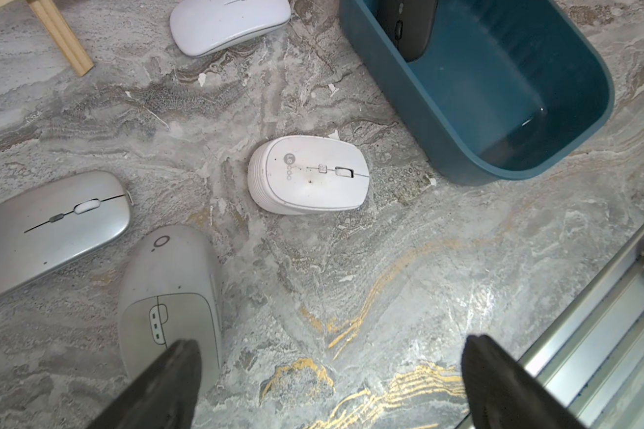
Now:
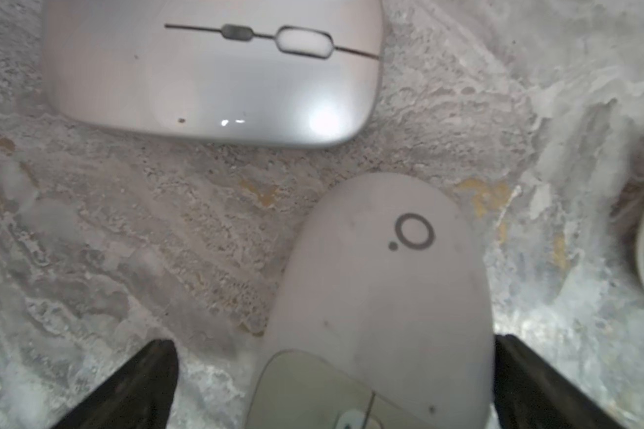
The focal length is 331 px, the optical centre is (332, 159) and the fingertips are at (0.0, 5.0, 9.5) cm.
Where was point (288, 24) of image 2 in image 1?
[77, 204]
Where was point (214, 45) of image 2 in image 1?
[49, 227]
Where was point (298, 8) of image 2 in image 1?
[80, 196]
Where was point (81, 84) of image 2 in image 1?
out of view
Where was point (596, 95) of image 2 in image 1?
[220, 159]
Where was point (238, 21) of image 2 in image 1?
[55, 214]
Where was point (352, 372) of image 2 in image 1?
[147, 296]
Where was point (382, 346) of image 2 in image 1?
[151, 279]
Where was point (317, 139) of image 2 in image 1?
[113, 235]
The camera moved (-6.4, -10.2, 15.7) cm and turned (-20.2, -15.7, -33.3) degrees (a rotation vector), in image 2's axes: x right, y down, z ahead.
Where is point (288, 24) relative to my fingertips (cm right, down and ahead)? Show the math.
In image 1: (77, 204)
Lens distortion: small
Corrected for the turn = (77, 204) rotated by (20.2, 15.7, 33.3) degrees = (229, -21)
Shift in x = 229 - 288 = -59 px
Pixels from centre = 229 - 332 = -103 px
Depth = (focal length * move right - pixels from centre * move ahead) / shift = (331 * (-6.4) - (-103) * 15.7) / (-59) = (-2118.4 - (-1617.1)) / (-59) = -501.3 / (-59) = 8.5 cm
Right of the camera: about -1.1 cm
Down from the camera: about -3.2 cm
From the fingertips = (right, down, depth) - fingertips = (-1.1, -3.2, 8.5) - (0.0, 5.0, 9.5) = (-1.1, -8.2, -1.0) cm
Between the fingers? no
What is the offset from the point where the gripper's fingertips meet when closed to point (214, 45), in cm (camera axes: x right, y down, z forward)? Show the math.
In image 1: (49, 227)
Lens distortion: small, but non-square pixels can throw off triangulation
Depth by eye: about 9.3 cm
Right of the camera: about -3.3 cm
Down from the camera: about -3.0 cm
From the fingertips = (right, down, depth) - fingertips = (-3.3, -3.0, 9.3) - (0.0, 5.0, 9.5) = (-3.3, -8.0, -0.2) cm
Between the fingers? no
